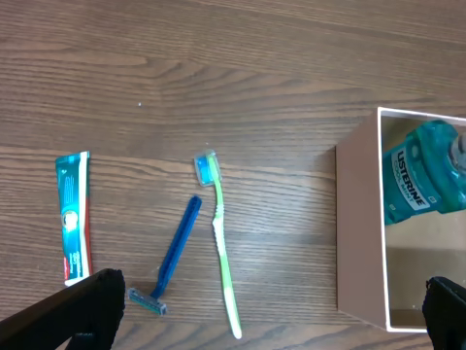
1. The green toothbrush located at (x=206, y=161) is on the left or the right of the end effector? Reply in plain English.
Left, no doubt.
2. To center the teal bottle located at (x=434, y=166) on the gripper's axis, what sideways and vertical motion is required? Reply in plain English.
In the gripper's frame, pointing the fingers straight at the teal bottle located at (x=434, y=166) calls for a shift of 12.4 centimeters right and 2.7 centimeters down.
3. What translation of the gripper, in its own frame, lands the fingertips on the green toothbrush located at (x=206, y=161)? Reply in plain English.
Move the gripper 7.0 centimeters left, 6.2 centimeters down and 23.6 centimeters forward.
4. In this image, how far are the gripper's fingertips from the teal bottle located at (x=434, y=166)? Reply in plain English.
19.6 centimeters away.
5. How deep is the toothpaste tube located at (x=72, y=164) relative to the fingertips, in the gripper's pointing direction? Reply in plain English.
Roughly 21.1 centimeters.
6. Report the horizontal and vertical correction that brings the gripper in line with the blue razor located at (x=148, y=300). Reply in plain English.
11.2 centimeters left and 15.4 centimeters down, roughly.
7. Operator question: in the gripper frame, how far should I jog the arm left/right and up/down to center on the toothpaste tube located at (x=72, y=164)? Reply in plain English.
To center the toothpaste tube located at (x=72, y=164) on the tool axis, the gripper moves 19.8 centimeters left and 5.4 centimeters down.
